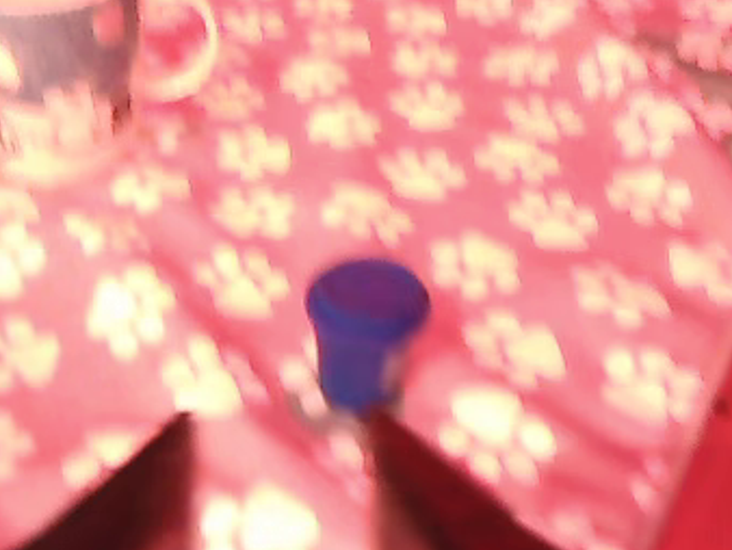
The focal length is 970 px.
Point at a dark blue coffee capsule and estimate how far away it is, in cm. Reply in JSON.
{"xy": [369, 328], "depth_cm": 27.2}
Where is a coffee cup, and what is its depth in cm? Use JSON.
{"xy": [42, 37], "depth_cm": 34.8}
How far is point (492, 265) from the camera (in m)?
0.35
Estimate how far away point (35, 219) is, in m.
0.37
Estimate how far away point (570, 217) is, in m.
0.37
